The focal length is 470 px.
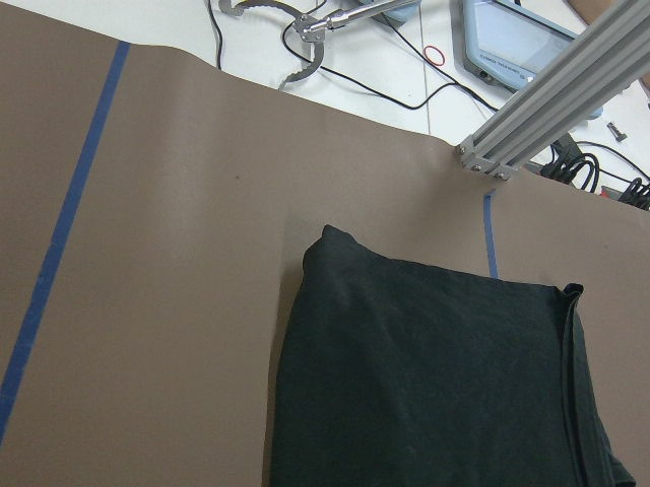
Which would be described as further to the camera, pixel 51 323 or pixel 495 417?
pixel 495 417

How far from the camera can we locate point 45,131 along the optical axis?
370 millimetres

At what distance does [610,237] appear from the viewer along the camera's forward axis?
0.596 m

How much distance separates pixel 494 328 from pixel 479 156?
18.7 centimetres

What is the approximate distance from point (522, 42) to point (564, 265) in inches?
20.73

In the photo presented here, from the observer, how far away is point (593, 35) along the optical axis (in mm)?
396

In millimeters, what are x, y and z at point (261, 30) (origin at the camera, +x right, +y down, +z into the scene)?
(-89, -301, 660)

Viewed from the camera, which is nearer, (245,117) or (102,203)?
(102,203)

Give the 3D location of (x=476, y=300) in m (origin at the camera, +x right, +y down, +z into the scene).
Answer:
(0.149, 0.054, 0.467)

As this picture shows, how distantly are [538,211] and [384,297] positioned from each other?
0.256 meters

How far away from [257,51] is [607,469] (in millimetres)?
624

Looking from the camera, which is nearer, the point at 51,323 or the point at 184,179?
the point at 51,323

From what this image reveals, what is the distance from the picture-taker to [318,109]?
0.491 metres

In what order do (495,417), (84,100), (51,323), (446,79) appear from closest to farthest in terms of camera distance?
(51,323)
(84,100)
(495,417)
(446,79)

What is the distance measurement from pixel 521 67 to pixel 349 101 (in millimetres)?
367

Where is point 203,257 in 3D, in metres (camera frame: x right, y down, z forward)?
(-0.098, 0.009, 0.379)

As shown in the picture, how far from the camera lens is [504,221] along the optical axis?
53.2 centimetres

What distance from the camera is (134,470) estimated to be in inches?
11.88

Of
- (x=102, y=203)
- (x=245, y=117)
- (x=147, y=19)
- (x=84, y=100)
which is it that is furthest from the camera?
(x=147, y=19)

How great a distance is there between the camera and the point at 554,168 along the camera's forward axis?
719 mm

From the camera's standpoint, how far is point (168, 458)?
1.024ft

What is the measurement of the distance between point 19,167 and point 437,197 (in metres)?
0.381

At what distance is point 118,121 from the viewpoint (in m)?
0.398
